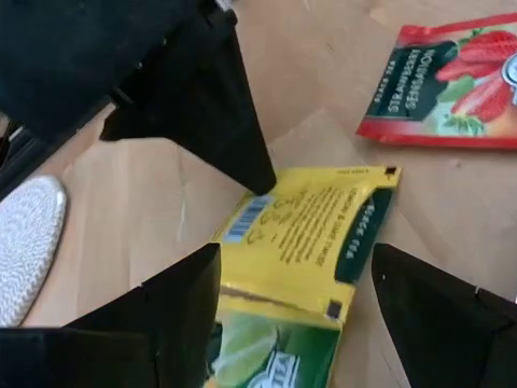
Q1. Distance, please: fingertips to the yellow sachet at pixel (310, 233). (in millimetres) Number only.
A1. 28

